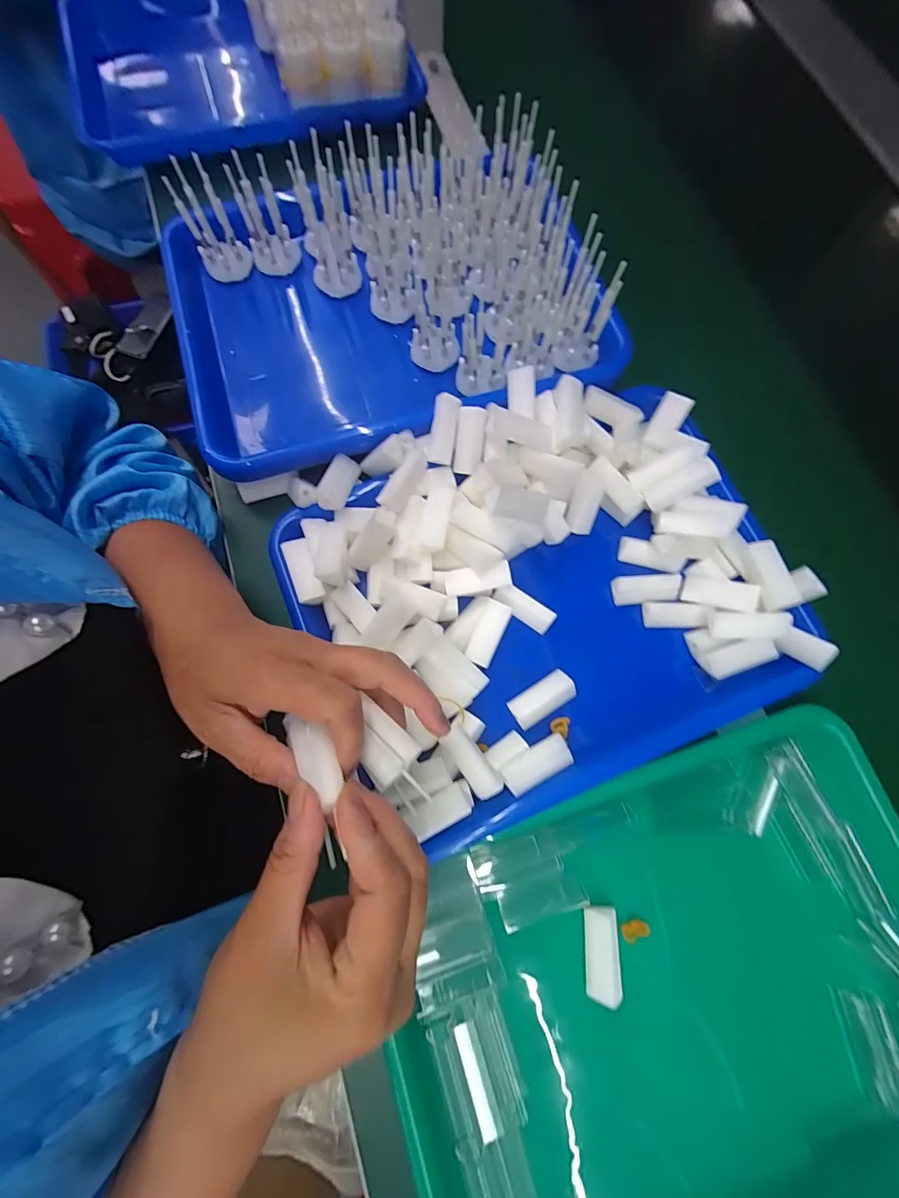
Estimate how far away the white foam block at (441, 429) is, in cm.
31.3
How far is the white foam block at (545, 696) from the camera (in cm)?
29.7
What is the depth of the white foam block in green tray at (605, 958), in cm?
26.0
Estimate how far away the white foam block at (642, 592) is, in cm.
31.6
